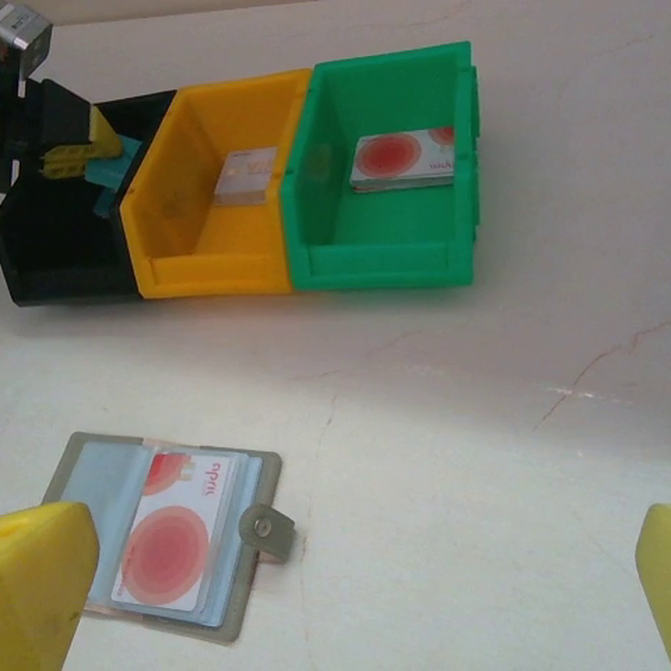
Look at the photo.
**Question:** To drag the holder at pixel [94, 481] toward the middle of the image, which side of it do you hold, right or left?
**Answer:** right

**Question:** After rotating this photo by 360 degrees, is the greyish card at pixel [248, 178] to the right or left of the red-dot card at pixel [401, 158]?
**Answer:** left

**Question:** If a pointer moved straight across the picture from right to left, would it pass the greyish card at pixel [248, 178] before the red-dot card at pixel [401, 158]?
**Answer:** no

**Question:** Once the photo is flipped top to bottom, which side of the frame holds the holder at pixel [94, 481], left or right?
**Answer:** left

